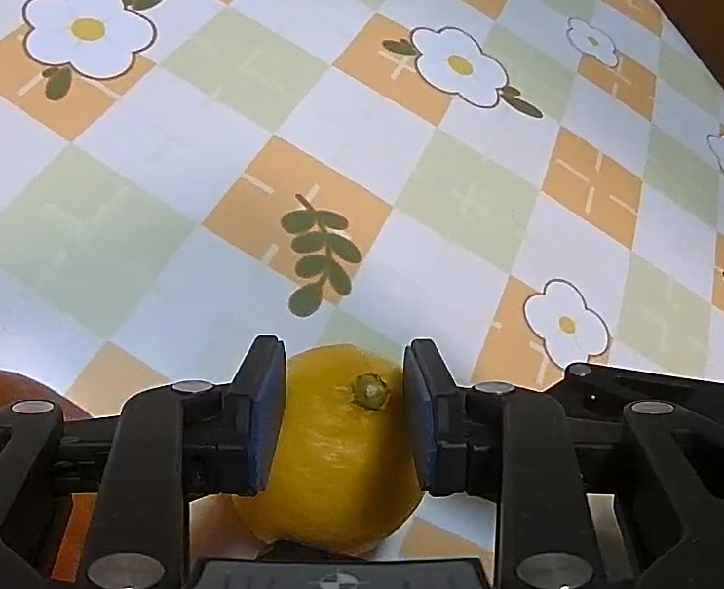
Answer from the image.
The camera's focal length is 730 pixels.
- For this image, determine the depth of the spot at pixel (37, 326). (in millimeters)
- 206 mm
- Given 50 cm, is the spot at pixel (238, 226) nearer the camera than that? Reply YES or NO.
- YES
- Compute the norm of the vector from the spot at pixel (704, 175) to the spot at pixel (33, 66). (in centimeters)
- 36.1 cm
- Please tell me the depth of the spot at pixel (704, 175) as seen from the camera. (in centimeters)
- 39.4 cm
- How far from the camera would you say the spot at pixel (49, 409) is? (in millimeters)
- 97 mm
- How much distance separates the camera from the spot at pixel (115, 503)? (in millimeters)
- 76 mm
